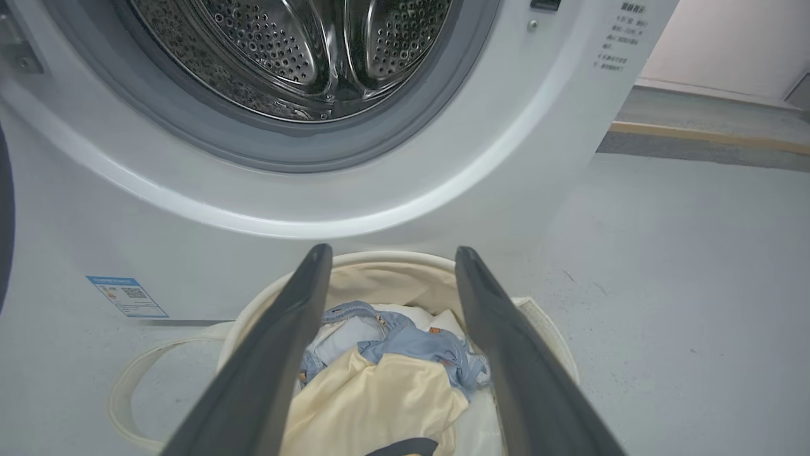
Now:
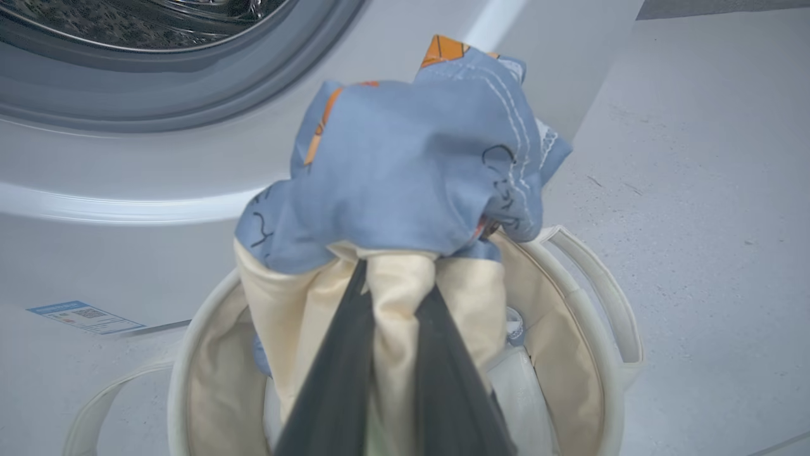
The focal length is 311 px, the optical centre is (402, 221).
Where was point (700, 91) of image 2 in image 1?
[667, 218]
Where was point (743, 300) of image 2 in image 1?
[684, 399]
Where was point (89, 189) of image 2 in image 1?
[201, 196]
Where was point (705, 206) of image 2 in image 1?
[660, 313]
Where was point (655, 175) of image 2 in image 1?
[620, 280]
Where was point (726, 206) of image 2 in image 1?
[678, 317]
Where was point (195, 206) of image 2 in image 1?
[267, 225]
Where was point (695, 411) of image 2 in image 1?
out of view
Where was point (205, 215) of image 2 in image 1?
[273, 233]
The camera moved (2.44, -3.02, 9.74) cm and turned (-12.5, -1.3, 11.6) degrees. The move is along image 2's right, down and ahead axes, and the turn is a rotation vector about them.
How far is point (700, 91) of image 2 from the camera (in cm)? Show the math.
In image 1: (667, 218)
Lens distortion: too large to triangulate
Estimated depth ≈ 70.1 cm
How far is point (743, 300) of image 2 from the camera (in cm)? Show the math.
In image 1: (684, 399)
Lens distortion: too large to triangulate
Estimated depth ≈ 42.7 cm
